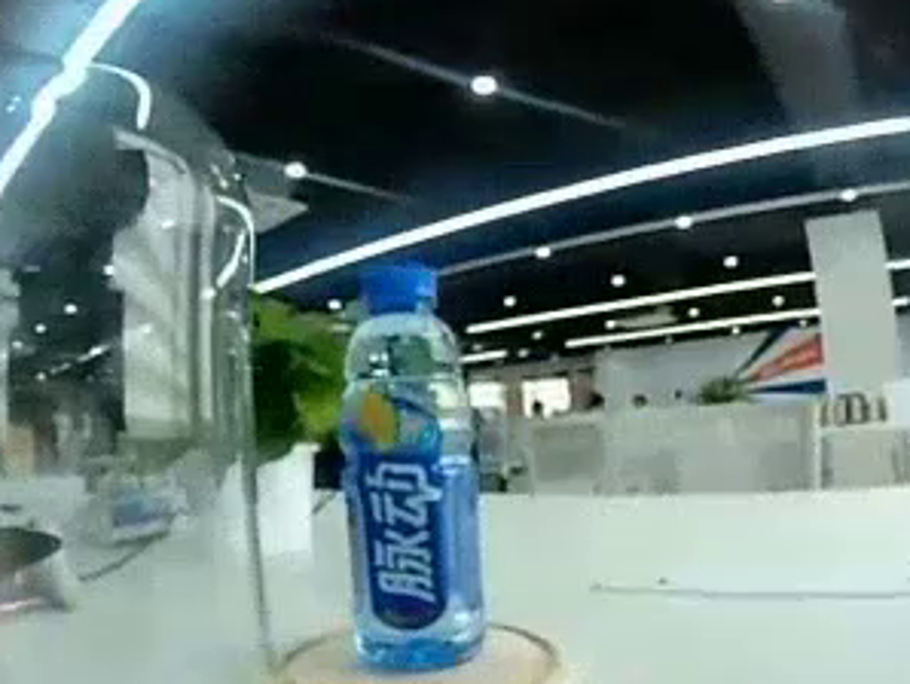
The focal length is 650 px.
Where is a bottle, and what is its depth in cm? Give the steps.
Pixel: (410, 483)
Edges: (345, 471), (473, 463)
Apparent span = √((473 - 345)² + (471 - 463)²) = 128 px
Physical span ≈ 6.4 cm
Depth = focal length × physical span / apparent span = 650 × 6.4 / 128 = 32.5 cm
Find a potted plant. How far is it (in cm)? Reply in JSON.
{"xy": [294, 346], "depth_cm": 66.9}
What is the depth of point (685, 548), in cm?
65.1
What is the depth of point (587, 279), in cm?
533.0
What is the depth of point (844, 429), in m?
2.932
